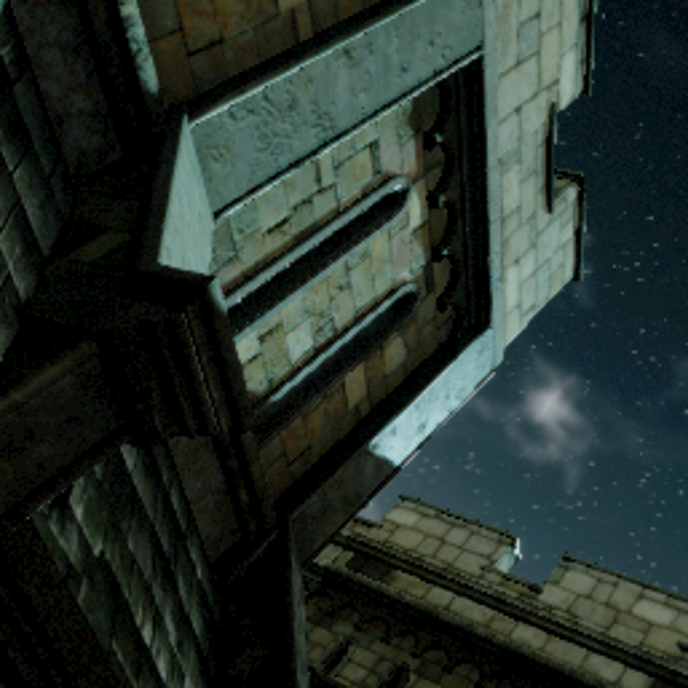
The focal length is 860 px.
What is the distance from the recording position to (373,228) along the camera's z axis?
7.52m

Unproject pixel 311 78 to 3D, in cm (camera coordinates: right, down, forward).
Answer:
(-22, -167, 622)

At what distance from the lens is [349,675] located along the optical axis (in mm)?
11676

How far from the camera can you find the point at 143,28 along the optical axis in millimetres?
5140

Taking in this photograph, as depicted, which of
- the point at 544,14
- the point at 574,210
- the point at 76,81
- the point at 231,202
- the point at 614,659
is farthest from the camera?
the point at 614,659

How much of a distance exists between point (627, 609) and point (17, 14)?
34.6 feet

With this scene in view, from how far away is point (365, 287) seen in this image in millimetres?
7653

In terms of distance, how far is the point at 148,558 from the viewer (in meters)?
4.80

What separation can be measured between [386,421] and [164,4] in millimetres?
3876

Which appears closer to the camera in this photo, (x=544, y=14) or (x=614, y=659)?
(x=544, y=14)

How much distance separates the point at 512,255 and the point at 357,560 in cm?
611

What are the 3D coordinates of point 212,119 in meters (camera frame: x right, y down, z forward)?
(-0.79, -1.28, 5.56)

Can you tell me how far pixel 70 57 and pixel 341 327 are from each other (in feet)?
10.5

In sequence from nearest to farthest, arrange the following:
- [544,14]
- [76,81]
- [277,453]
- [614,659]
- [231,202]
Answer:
[76,81] < [231,202] < [277,453] < [544,14] < [614,659]

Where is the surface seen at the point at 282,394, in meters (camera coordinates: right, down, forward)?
(-0.50, 0.45, 6.93)

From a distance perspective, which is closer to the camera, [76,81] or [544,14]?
[76,81]

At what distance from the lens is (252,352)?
663 cm

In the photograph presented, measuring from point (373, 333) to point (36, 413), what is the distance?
4.88 m

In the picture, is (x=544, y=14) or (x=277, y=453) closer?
(x=277, y=453)

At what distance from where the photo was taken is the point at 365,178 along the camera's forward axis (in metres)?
7.34

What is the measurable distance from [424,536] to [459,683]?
283 cm

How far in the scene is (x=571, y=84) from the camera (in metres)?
9.47

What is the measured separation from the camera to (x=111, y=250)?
13.8ft
